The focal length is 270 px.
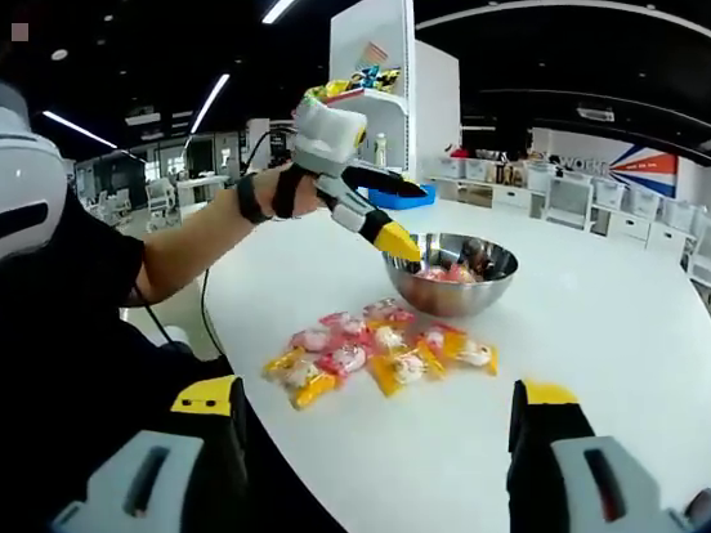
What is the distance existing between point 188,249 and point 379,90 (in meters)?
1.201

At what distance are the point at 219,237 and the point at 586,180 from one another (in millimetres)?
2441

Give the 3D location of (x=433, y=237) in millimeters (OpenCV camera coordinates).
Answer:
(131, -48, 443)

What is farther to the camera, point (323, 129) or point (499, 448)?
point (323, 129)

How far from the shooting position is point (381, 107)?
119.1 cm

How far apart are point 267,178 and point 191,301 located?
212.0 cm

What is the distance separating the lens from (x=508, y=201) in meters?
2.181

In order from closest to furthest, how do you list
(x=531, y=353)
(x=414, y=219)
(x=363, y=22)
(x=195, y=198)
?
(x=531, y=353) → (x=414, y=219) → (x=363, y=22) → (x=195, y=198)

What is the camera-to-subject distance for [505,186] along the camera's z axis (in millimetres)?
2191

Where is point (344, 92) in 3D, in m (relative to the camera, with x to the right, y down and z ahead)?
(-0.063, -0.828, 1.100)

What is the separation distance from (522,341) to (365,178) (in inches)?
11.93

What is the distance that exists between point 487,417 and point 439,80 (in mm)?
3710

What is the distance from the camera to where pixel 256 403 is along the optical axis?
0.794 ft

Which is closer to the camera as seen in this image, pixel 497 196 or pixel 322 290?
pixel 322 290

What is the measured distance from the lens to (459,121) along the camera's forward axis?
3188 millimetres

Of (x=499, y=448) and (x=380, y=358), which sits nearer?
(x=499, y=448)

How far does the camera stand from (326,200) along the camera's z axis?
10.74 inches

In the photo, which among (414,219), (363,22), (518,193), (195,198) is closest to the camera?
(414,219)

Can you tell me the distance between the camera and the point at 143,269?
32.0cm

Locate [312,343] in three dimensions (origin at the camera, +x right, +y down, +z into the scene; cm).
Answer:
(-5.2, 9.1, 31.2)

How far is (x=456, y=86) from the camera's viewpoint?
2981mm

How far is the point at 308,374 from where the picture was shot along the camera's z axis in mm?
262

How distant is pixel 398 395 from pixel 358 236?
0.555 metres
